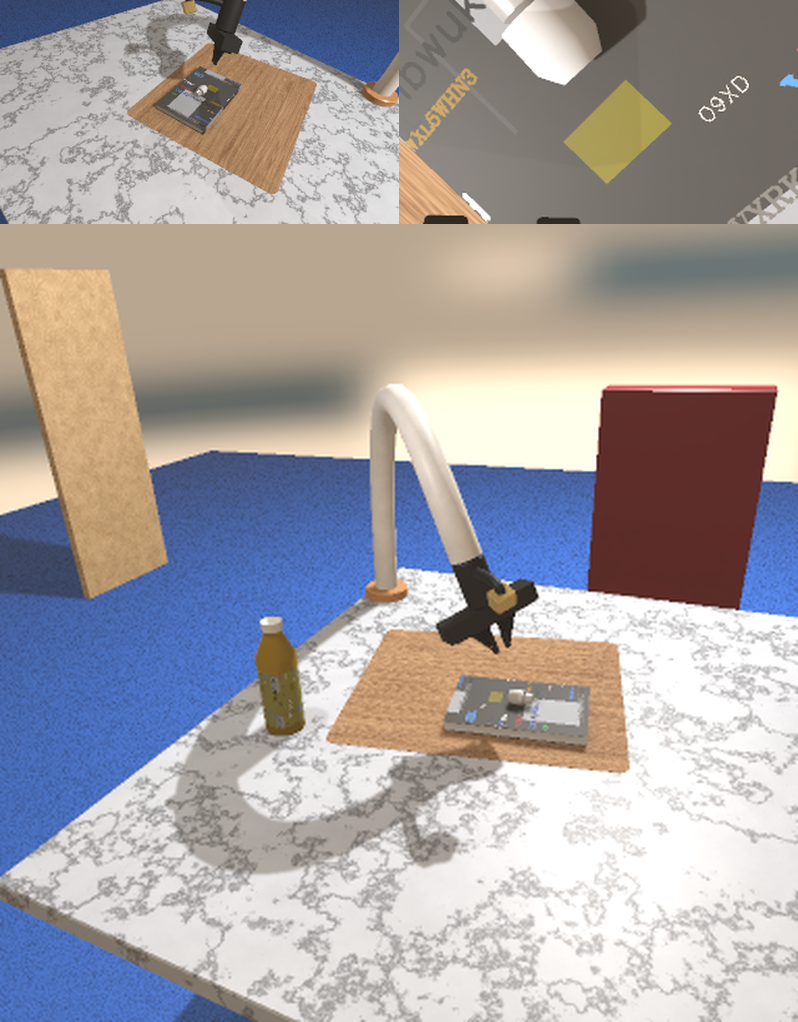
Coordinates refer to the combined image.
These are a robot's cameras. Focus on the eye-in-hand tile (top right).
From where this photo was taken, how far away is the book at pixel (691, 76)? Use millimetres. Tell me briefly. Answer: The estimated depth of the book at pixel (691, 76) from the camera is 188 millimeters.
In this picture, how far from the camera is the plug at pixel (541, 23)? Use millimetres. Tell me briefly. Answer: The estimated depth of the plug at pixel (541, 23) from the camera is 170 millimeters.
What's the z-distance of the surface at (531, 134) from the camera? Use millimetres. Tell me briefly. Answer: The distance from the camera to the surface at (531, 134) is 205 millimeters.
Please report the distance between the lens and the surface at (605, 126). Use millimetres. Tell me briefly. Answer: The distance between the lens and the surface at (605, 126) is 198 millimeters.
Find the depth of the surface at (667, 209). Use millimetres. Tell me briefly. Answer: The estimated depth of the surface at (667, 209) from the camera is 202 millimeters.
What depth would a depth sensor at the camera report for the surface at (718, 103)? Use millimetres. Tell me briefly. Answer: The surface at (718, 103) lies at roughly 189 millimeters from the camera.
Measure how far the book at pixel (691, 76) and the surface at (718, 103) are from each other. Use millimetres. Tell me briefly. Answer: The 3D distance between the book at pixel (691, 76) and the surface at (718, 103) comes to 11 millimeters.
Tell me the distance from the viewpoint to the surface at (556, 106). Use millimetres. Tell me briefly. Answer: The estimated depth of the surface at (556, 106) from the camera is 200 millimeters.
